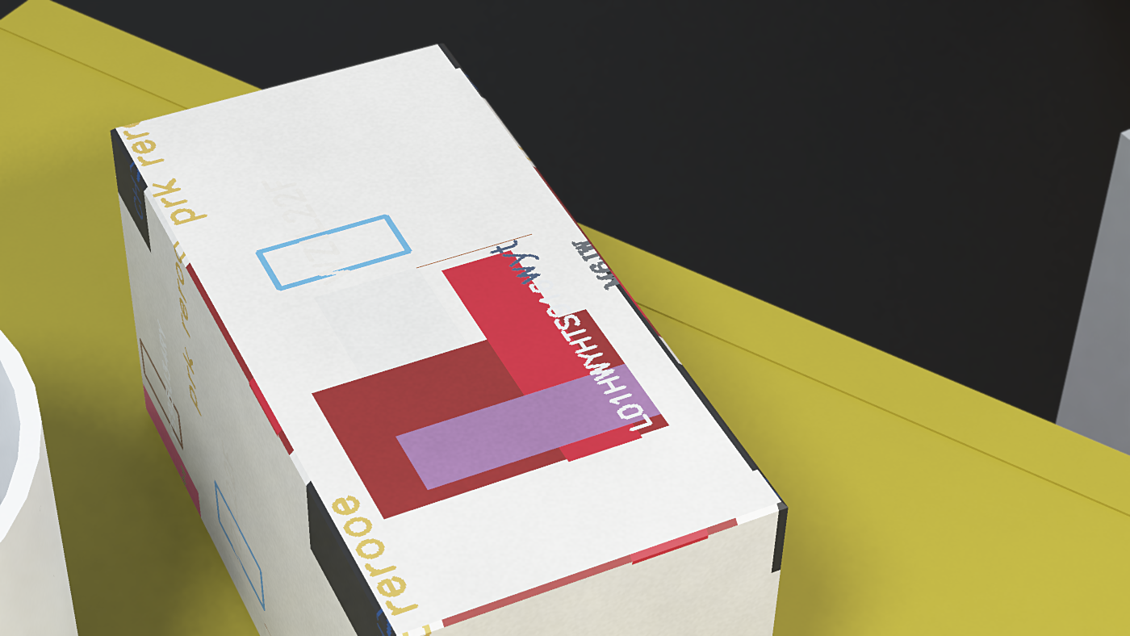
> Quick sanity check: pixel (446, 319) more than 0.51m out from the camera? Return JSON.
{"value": false}
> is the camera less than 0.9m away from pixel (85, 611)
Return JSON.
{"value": true}
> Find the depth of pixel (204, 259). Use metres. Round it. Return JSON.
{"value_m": 0.4}
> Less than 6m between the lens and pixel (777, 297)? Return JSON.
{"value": true}
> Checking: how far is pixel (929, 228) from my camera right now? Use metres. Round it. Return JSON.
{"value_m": 2.5}
